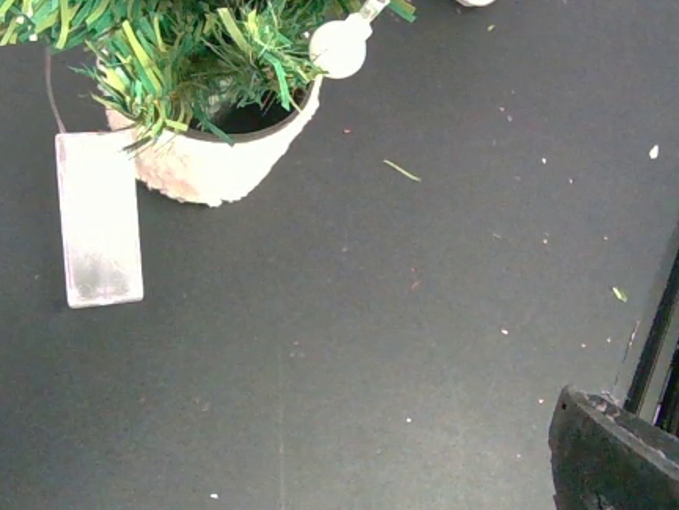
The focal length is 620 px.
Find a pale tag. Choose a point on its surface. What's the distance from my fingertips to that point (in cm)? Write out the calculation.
Where the fingertips would meet: pixel (267, 427), depth ≈ 9.6 cm
Pale tag: pixel (98, 205), depth ≈ 27.7 cm
Forward = object depth - fingertip depth = 27.7 - 9.6 = 18.1 cm
Right of the fingertips ≈ -7.4 cm
Down from the fingertips ≈ -3.7 cm
Distance = √(forward² + right² + down²) = √(18.1² + (-7.4)² + (-3.7)²) = 19.9 cm
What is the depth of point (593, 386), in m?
0.326
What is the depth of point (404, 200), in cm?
35.5
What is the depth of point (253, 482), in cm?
26.3
